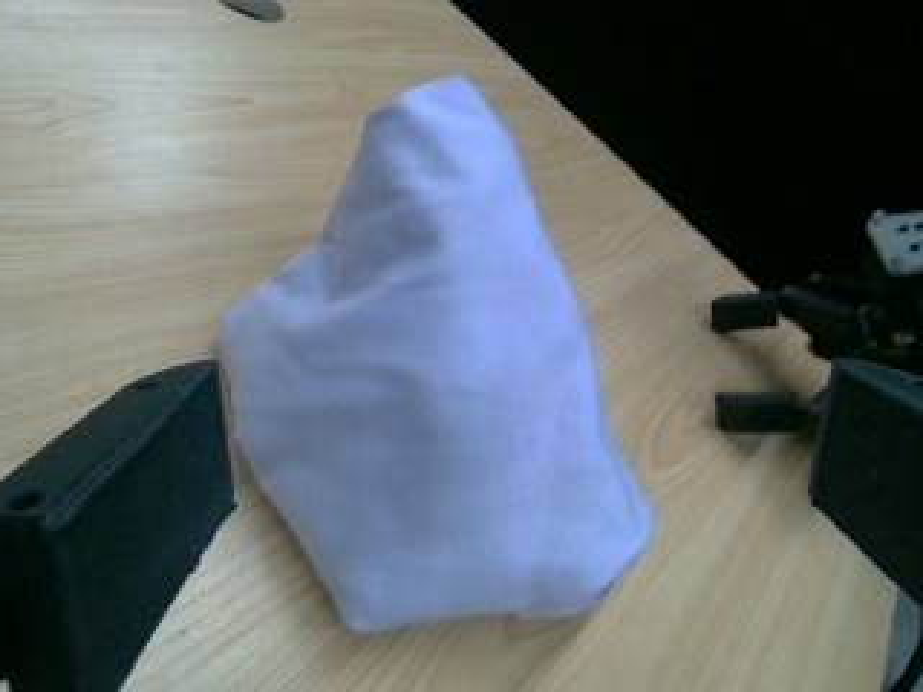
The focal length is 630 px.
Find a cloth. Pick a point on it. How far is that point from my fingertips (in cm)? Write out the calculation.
Where the fingertips would meet: at (503, 387), depth ≈ 11.4 cm
Cloth: at (442, 361), depth ≈ 16.3 cm
Forward = object depth − fingertip depth = 16.3 − 11.4 = 4.9 cm
Right of the fingertips ≈ -1.2 cm
Down from the fingertips ≈ -0.3 cm
Straight-line distance = √(forward² + right² + down²) = √(4.9² + (-1.2)² + (-0.3)²) = 5.1 cm
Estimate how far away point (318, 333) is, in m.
0.174
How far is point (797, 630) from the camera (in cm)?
27.3
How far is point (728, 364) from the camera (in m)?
0.396
